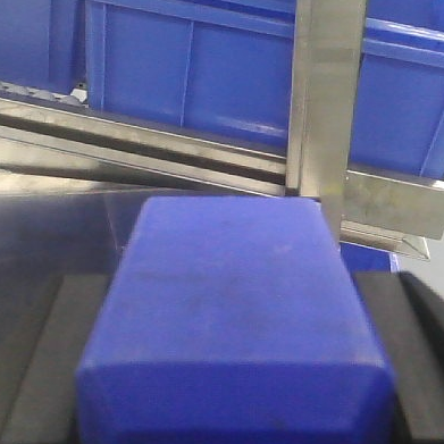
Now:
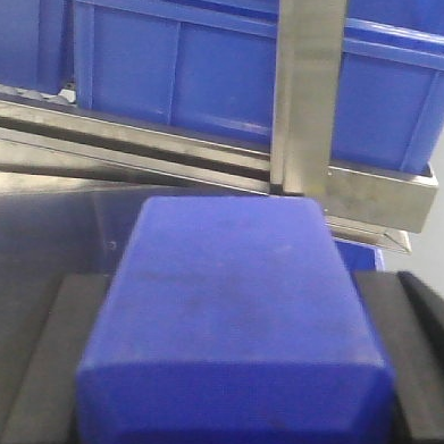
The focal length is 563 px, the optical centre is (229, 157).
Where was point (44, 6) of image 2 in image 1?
[56, 5]
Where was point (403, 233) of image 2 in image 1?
[422, 239]
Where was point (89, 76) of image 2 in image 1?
[101, 76]
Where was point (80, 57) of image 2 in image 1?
[92, 57]
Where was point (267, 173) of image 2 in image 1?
[282, 176]
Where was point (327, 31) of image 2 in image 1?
[346, 31]
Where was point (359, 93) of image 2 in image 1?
[377, 95]
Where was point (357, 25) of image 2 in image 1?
[375, 25]
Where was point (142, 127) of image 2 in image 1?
[154, 129]
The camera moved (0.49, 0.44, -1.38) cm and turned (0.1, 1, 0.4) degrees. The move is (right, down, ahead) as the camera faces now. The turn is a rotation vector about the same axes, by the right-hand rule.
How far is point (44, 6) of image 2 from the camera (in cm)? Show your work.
Same point in image 1: (56, 5)
Lens distortion: small
Without the rotation = (56, 5) rotated by (-0.1, -1, -0.4) degrees = (44, 6)
Parallax in x = 44 - 44 = 0 px, too small to triangulate
Depth ≈ 70.6 cm
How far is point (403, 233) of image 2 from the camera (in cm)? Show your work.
Same point in image 1: (422, 239)
Lens distortion: small
Without the rotation = (422, 239) rotated by (-0.1, -1, -0.4) degrees = (412, 238)
Parallax in x = 412 - 403 = 9 px, too small to triangulate
Depth ≈ 68.9 cm
